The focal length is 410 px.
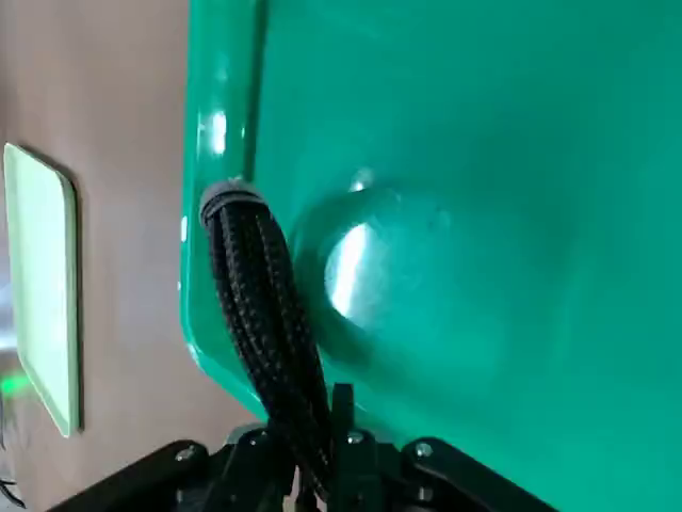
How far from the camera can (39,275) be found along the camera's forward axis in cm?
59.5

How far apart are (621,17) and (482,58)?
0.04 m

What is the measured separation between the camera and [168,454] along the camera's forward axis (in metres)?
0.10

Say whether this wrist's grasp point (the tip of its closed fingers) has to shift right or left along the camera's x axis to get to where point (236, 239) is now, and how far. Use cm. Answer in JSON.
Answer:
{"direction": "left", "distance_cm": 2.6}

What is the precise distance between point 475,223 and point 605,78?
6.4 cm

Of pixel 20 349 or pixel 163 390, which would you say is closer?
pixel 163 390

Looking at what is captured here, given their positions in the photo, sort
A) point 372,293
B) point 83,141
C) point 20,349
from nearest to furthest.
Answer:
1. point 372,293
2. point 83,141
3. point 20,349

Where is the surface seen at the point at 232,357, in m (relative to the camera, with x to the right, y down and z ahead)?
(-0.071, 0.065, 0.268)

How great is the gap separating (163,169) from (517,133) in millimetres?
275

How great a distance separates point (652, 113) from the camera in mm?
126

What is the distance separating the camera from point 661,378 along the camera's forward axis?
0.13 m

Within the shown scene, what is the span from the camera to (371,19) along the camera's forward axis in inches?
7.43

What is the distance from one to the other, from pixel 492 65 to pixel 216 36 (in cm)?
15.8

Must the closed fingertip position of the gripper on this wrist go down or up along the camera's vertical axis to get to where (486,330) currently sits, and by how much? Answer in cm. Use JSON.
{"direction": "up", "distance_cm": 2.5}

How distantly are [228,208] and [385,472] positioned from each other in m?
0.09

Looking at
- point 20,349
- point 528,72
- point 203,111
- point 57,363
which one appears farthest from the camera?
point 20,349

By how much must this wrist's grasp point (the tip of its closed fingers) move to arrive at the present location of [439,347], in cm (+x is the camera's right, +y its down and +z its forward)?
(5.2, -1.5, 2.9)

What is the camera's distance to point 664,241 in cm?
12.8

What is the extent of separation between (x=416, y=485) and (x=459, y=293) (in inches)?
3.64

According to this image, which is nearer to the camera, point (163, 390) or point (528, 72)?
point (528, 72)

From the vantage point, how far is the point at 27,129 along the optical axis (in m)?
0.57

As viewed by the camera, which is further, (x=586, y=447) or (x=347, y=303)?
(x=347, y=303)

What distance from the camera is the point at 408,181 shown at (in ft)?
0.61

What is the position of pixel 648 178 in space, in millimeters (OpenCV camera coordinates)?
(97, -25, 129)

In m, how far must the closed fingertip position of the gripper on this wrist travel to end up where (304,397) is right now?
0.03

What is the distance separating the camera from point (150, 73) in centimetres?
32.7

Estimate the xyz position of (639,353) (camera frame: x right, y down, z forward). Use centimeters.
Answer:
(9.9, 3.2, 13.6)
